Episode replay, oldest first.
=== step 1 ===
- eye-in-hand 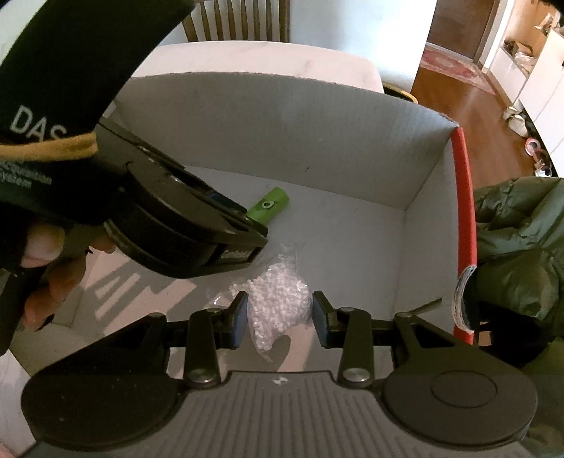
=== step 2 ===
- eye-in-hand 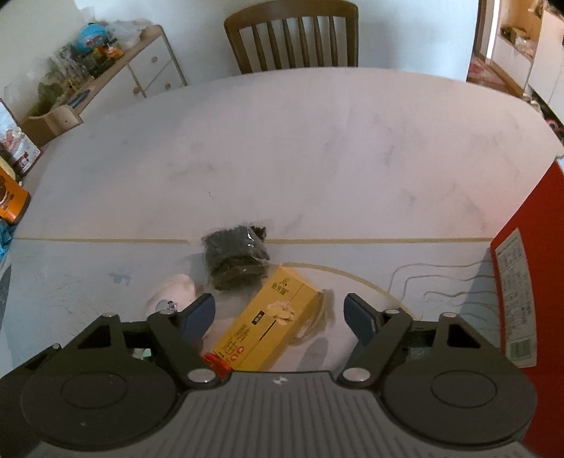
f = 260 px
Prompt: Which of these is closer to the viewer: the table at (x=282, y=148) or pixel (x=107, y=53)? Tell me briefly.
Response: Should be the table at (x=282, y=148).

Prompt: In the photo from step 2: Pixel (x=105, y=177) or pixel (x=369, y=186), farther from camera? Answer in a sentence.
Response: Pixel (x=105, y=177) is the more distant one.

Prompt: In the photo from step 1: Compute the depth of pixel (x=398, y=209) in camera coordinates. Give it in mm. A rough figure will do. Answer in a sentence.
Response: It's about 220 mm away.

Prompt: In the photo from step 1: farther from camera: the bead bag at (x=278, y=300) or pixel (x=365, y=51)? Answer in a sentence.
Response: Pixel (x=365, y=51), it's more distant.

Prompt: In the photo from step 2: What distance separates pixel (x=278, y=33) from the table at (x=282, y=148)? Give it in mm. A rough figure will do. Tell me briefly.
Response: Just about 787 mm.

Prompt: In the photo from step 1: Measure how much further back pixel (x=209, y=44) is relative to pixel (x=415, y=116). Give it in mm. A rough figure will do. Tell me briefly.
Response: Looks like 247 mm.

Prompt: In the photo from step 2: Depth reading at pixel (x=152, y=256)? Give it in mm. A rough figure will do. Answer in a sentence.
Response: It's about 234 mm away.

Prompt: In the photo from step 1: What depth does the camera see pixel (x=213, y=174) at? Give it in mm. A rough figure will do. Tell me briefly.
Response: Looks like 248 mm.

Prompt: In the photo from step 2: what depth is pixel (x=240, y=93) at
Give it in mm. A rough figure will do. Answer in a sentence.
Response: That's 348 mm.

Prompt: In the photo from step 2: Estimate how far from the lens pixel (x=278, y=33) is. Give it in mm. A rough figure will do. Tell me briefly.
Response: Somewhere near 740 mm.

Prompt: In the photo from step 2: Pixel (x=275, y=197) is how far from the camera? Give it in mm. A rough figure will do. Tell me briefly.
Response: Around 241 mm.

